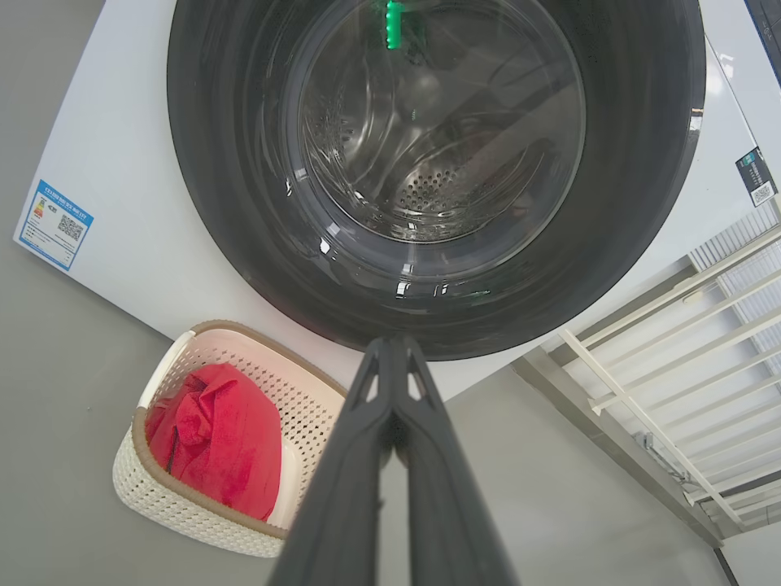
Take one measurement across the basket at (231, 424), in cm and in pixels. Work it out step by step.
Physical span ≈ 25.8 cm
Edge pixels: (183, 534), (269, 339)
Apparent span = √((269 − 183)² + (534 − 339)²) = 213 px
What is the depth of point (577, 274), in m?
0.449
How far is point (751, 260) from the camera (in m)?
1.355
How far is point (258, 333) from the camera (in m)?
0.575
